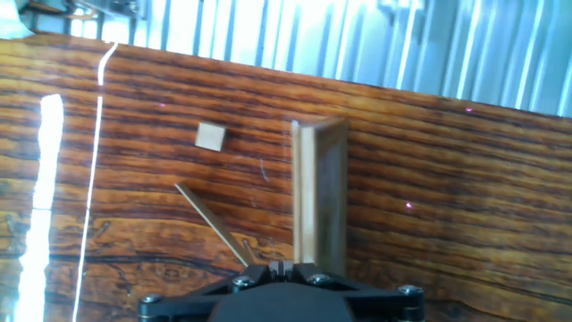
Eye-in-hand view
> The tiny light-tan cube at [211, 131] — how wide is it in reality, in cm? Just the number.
3.1
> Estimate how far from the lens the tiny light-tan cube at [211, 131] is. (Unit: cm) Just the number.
49.1
